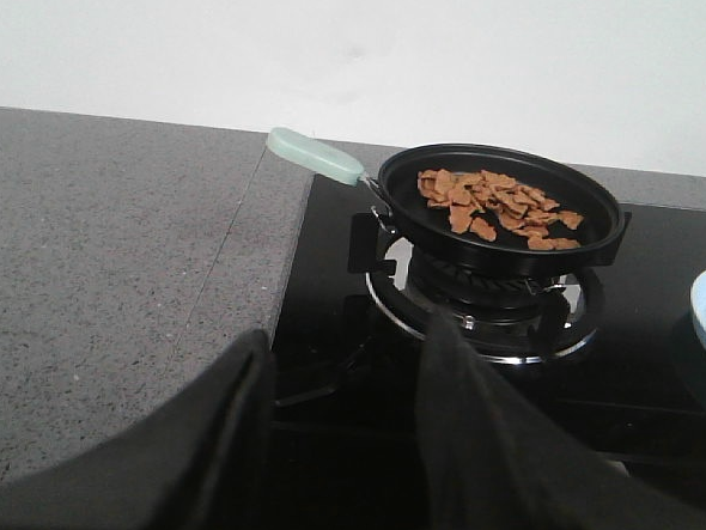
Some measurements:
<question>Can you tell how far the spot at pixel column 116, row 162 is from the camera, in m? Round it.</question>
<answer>About 0.59 meters.</answer>
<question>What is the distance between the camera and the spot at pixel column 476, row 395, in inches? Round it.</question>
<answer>About 4 inches from the camera.</answer>
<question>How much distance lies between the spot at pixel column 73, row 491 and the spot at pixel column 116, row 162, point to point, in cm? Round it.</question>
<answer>approx 58 centimeters</answer>
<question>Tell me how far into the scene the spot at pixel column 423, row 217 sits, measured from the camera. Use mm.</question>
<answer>I'd say 412 millimeters.</answer>
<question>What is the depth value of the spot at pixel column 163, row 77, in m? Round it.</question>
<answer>Its depth is about 0.65 meters.</answer>
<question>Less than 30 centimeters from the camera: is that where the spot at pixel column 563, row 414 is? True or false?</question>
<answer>false</answer>
